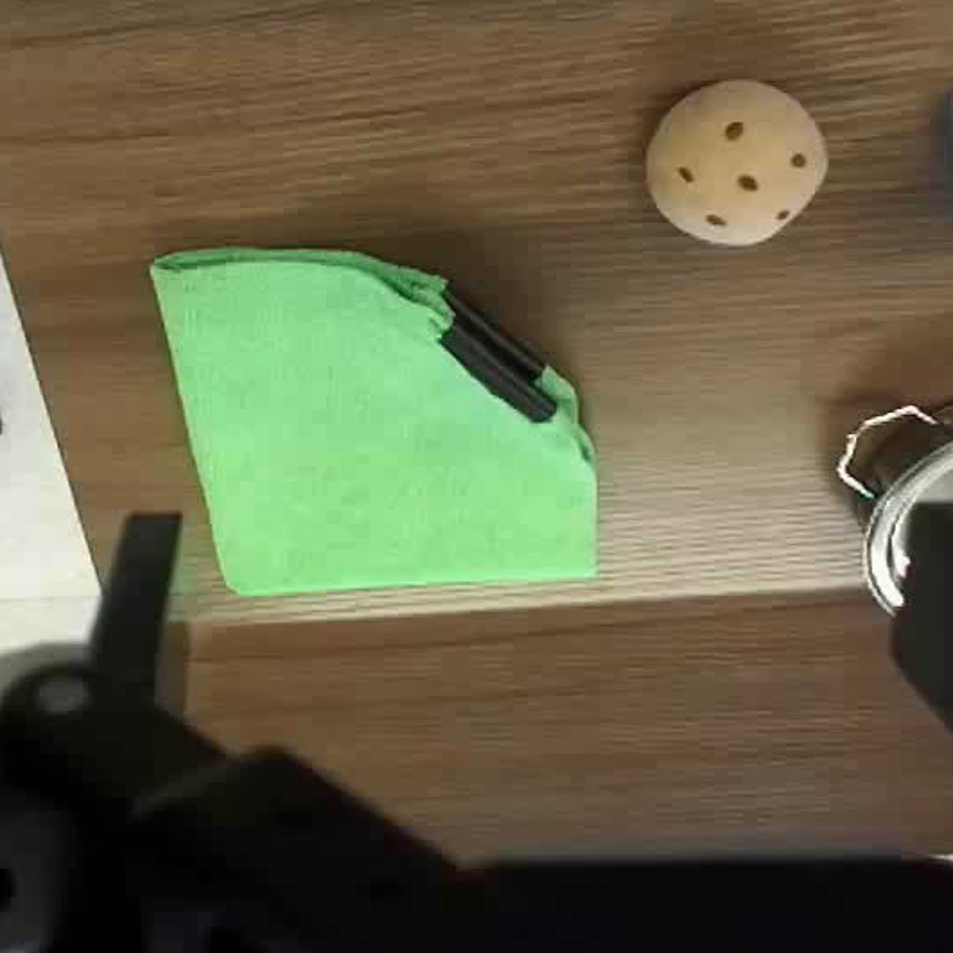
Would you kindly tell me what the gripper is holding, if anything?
The gripper does not appear to be holding anything.

Tell me how wide the towel located at (x=363, y=453) is. Give it in millimetres. Digits only.
147

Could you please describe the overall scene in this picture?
The camera looks down on a brown wood-grain surface with a folded green cloth lying near the middle and a black item partly showing along the cloth's edge. A few other items sit around it, including a shiny metallic object at the right edge and something white at the left. Dark, blurry parts of the gripper cover much of the bottom.

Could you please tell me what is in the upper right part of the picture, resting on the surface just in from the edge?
It is a rounded, pale tan object with several small dark holes or spots.

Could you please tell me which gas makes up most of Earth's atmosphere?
Nitrogen makes up most of Earth's atmosphere.

